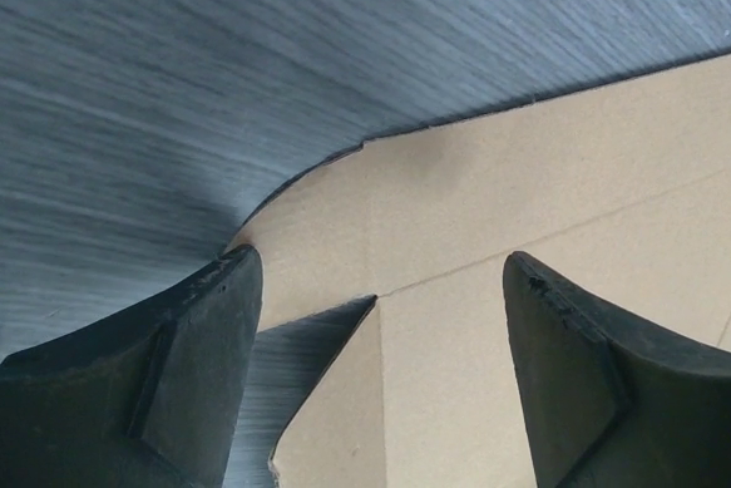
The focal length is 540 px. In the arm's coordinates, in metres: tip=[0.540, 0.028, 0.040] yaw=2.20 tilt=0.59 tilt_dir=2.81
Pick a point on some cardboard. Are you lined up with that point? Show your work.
Cardboard: at (660, 180)
Where the gripper would land: (352, 224)
Offset right in the image ≈ 0.139 m
Offset up in the image ≈ -0.020 m (measured parallel to the ground, though from here the point appears above the landing spot)
Image right, in the arm's axes = (cos(yaw), sin(yaw)) = (cos(2.20), sin(2.20)) = (-0.589, 0.808)
Image up, in the arm's axes = (-sin(yaw), cos(yaw)) = (-0.808, -0.589)
Move = offset right × image right + offset up × image up = 0.139 × (-0.589, 0.808) + (-0.020) × (-0.808, -0.589) = (-0.066, 0.124) m
Goal = tip + move = (0.540, 0.028) + (-0.066, 0.124) = (0.474, 0.152) m
Length of the move = √((-0.066)² + 0.124²) = 0.140 m
Lined up (within 0.02 m)? 0.140 ≥ 0.02, so no
